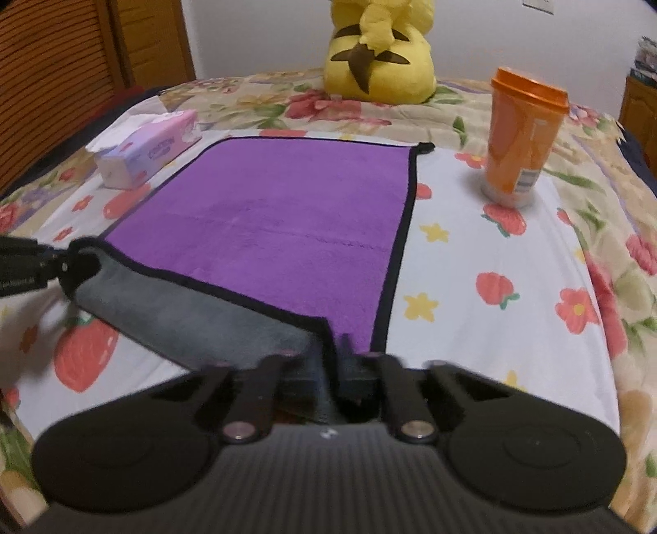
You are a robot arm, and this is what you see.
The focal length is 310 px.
Depth to the spot at (214, 247), please. (in mm) A rough figure will do.
Answer:
242
For my depth test, please say which of the spot at (270, 310) and the spot at (290, 68) is the farther object.
Answer:
spot at (290, 68)
From where this photo was taken, how far away is the spot at (350, 107)? (in mm) A rough figure will do.
Answer:
518
From where the camera sits, does the spot at (192, 193) lie nearer than the spot at (439, 98)? (Y/N)
Answer:
Y.
Where along the depth axis is the spot at (580, 214), counting from the camera? (in mm) A rough figure will do.
Answer:
279
